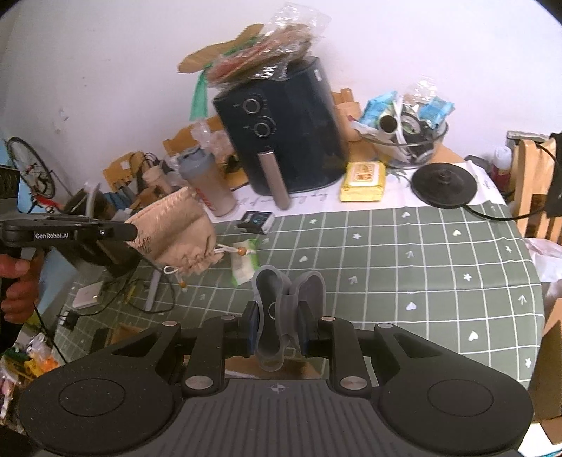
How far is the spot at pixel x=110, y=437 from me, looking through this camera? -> 3.2 cm
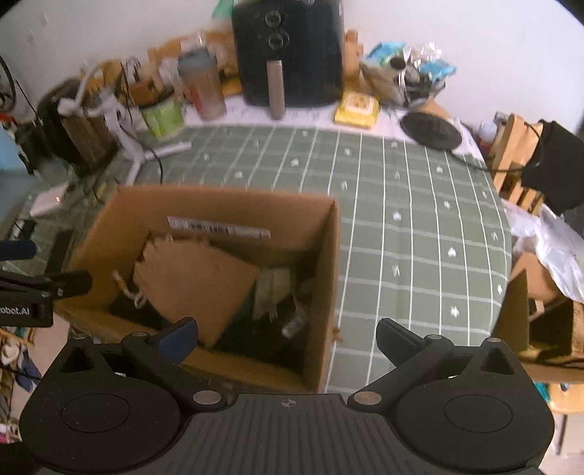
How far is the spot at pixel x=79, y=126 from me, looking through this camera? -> 47.2 cm
